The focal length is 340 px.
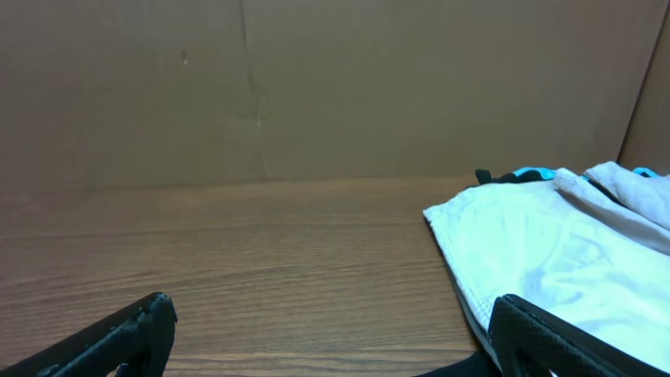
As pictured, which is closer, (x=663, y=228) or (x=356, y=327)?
(x=356, y=327)

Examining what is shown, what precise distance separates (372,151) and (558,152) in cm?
34.5

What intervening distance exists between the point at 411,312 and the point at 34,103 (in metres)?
0.67

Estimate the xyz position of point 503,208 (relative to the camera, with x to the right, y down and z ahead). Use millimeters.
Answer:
(213, 27, 421)

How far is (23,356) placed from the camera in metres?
0.31

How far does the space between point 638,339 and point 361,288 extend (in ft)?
0.74

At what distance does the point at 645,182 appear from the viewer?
41.2 cm

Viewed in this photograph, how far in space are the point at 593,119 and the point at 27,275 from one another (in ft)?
2.90

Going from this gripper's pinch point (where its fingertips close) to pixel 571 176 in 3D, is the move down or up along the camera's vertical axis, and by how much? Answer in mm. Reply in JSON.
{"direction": "up", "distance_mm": 49}

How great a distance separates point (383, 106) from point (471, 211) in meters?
0.24

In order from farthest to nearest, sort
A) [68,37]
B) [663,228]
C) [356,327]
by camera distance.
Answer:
[68,37], [663,228], [356,327]

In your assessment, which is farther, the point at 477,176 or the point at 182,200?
the point at 182,200

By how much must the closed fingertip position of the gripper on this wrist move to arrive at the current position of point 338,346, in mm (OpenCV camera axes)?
(6, 107, 208)

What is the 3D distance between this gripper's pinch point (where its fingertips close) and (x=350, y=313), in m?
0.26

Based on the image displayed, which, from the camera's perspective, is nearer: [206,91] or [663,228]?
[663,228]

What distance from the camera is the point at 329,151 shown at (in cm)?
60.9

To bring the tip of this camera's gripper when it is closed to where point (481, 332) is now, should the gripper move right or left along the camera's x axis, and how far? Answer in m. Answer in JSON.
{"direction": "right", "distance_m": 0.128}

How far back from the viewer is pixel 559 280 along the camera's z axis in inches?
11.69

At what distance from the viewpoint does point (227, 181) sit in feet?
2.08

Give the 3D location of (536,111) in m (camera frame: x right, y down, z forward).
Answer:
(0.356, -0.131, 0.586)

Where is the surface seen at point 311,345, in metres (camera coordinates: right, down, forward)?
(-0.019, 0.142, 0.305)

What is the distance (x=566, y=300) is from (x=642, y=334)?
0.05 metres

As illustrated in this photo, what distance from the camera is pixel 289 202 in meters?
0.56

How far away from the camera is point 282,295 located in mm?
364

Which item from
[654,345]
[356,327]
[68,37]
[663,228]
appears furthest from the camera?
[68,37]

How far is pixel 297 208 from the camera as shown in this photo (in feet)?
1.76

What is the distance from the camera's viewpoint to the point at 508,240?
1.237 feet
